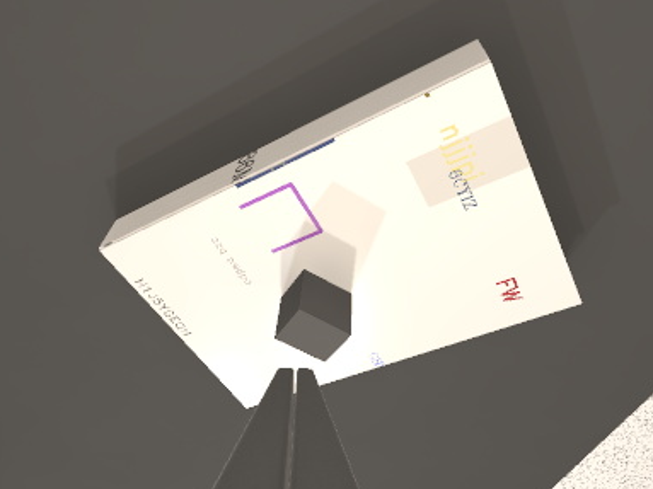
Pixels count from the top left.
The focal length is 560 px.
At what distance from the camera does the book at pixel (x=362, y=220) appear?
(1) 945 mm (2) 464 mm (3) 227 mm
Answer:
(3)
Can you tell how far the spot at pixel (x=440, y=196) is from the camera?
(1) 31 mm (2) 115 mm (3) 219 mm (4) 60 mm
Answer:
(3)
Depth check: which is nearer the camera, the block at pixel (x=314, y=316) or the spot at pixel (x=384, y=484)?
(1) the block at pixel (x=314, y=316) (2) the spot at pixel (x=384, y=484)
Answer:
(1)
